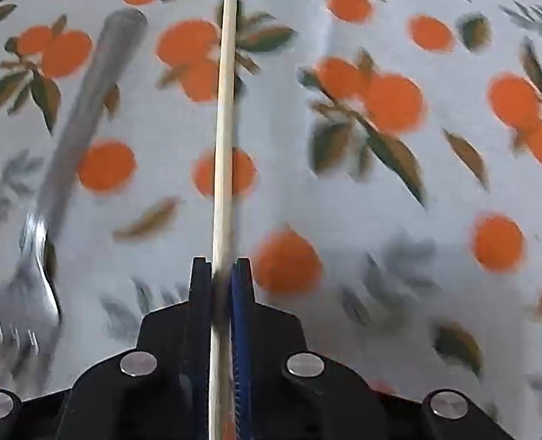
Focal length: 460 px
* **depth separation the surface at x=141, y=367 to the surface at x=393, y=122 (centimeters):** 8.3
* **camera-to-surface at x=24, y=263 distance (centimeters):** 14.0
* **dist the surface at x=393, y=122 to the surface at x=334, y=312 (centimeters):** 7.2
